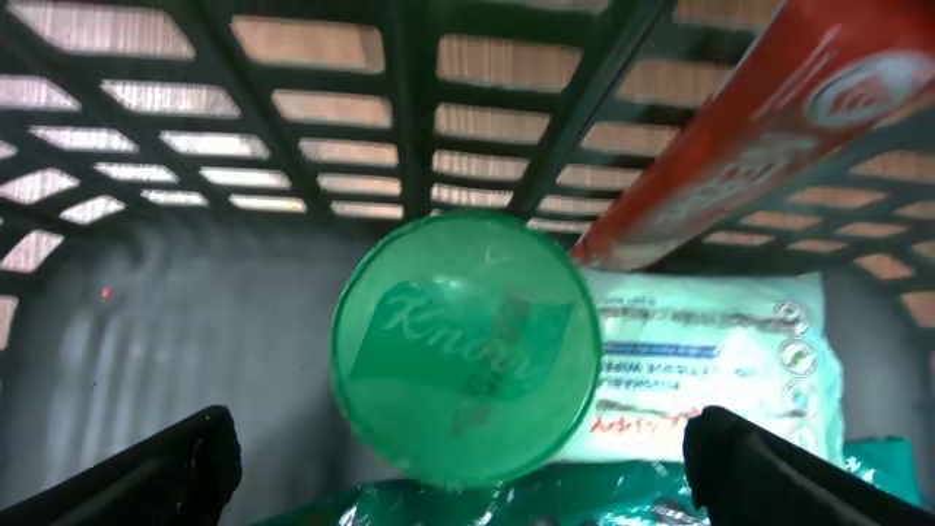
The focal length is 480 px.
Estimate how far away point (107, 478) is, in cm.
6.5
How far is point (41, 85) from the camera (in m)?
0.102
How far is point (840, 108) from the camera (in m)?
0.074
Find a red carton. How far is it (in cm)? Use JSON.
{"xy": [836, 67], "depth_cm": 6.8}
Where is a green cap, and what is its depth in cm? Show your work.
Pixel: (465, 333)
Opposite edges: (466, 212), (466, 485)
Size in the image = 485 - 212 = 273 px
True size ~ 6.4 cm
Distance from the camera = focal length * true size / size in the image = 480 * 6.4 / 273 = 11.3 cm
